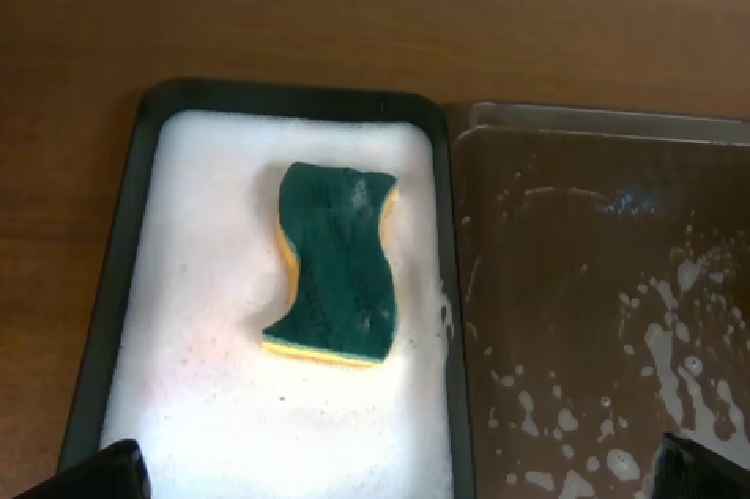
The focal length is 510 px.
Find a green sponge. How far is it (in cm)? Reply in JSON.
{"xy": [336, 328], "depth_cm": 26.4}
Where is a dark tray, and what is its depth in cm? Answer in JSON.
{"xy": [178, 95], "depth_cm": 32.1}
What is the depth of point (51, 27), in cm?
36.1
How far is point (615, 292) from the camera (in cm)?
33.5
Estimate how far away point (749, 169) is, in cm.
39.7
